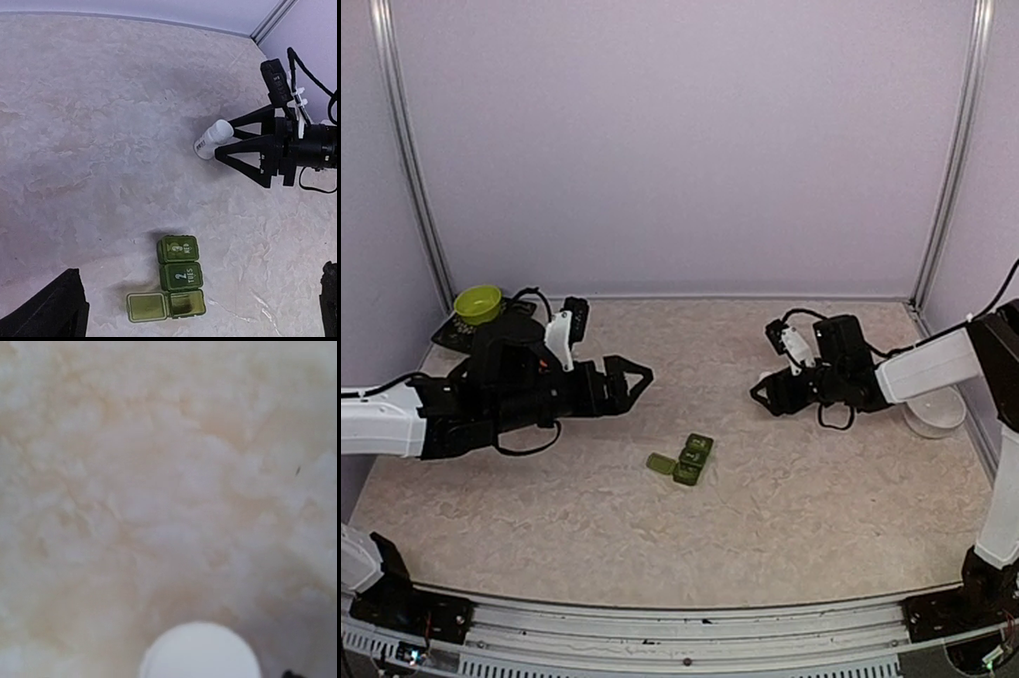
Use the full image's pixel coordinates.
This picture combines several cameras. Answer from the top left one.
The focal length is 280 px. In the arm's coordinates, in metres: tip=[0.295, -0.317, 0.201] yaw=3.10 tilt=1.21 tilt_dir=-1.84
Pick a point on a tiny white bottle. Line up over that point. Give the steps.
Tiny white bottle: pixel (213, 137)
Where the gripper would land: (99, 313)
Error right in the image ≈ 0.103 m
Error up in the image ≈ 0.225 m
Image right, in the arm's axes = (cos(yaw), sin(yaw)) = (cos(3.10), sin(3.10)) = (-0.999, 0.042)
Image up, in the arm's axes = (-sin(yaw), cos(yaw)) = (-0.042, -0.999)
Move = error right × image right + error up × image up = 0.103 × (-0.999, 0.042) + 0.225 × (-0.042, -0.999) = (-0.112, -0.220) m
Goal = tip + move = (0.295, -0.317) + (-0.112, -0.220) = (0.183, -0.537) m
Length of the move = √((-0.112)² + (-0.220)²) = 0.247 m
Lined up already (within 0.02 m)? 0.247 ≥ 0.02, so no
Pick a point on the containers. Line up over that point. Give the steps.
Containers: pixel (178, 264)
Where the gripper would land: (99, 313)
Error right in the image ≈ 0.070 m
Error up in the image ≈ 0.060 m
Image right, in the arm's axes = (cos(yaw), sin(yaw)) = (cos(3.10), sin(3.10)) = (-0.999, 0.042)
Image up, in the arm's axes = (-sin(yaw), cos(yaw)) = (-0.042, -0.999)
Move = error right × image right + error up × image up = 0.070 × (-0.999, 0.042) + 0.060 × (-0.042, -0.999) = (-0.072, -0.057) m
Goal = tip + move = (0.295, -0.317) + (-0.072, -0.057) = (0.223, -0.374) m
Length of the move = √((-0.072)² + (-0.057)²) = 0.092 m
Lined up already (within 0.02 m)? 0.092 ≥ 0.02, so no
